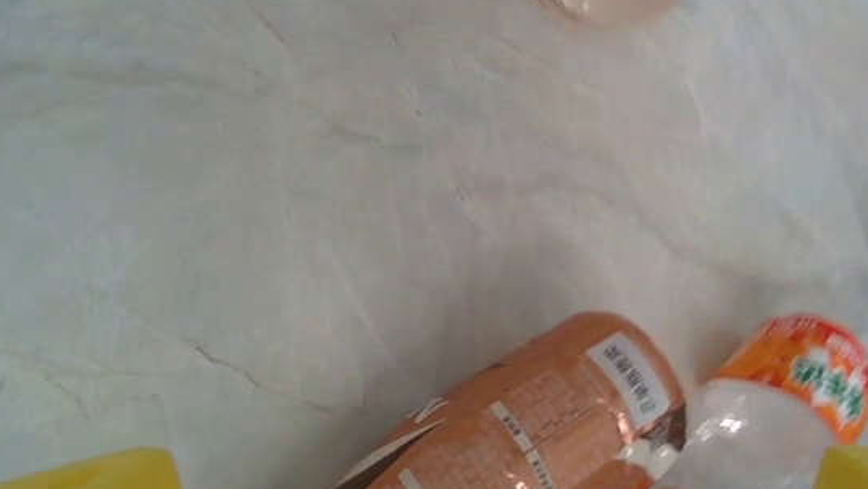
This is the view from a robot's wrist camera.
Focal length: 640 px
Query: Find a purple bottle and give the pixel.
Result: I don't see the purple bottle anywhere in the frame.
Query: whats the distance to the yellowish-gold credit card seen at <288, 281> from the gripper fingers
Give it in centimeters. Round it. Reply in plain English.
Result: I don't see the yellowish-gold credit card anywhere in the frame.
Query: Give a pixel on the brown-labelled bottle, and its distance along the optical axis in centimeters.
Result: <486, 473>, 17 centimetres
